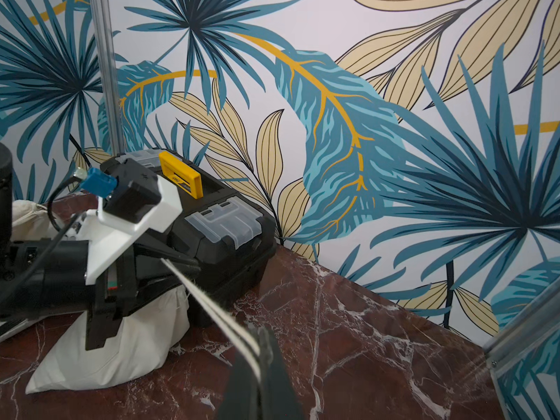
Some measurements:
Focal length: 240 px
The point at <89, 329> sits 17.8 cm from the camera.
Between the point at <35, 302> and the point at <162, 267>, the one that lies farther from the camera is the point at <162, 267>.
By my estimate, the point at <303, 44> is 50.5 cm from the camera.
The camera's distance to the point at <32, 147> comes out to 58.1 cm.
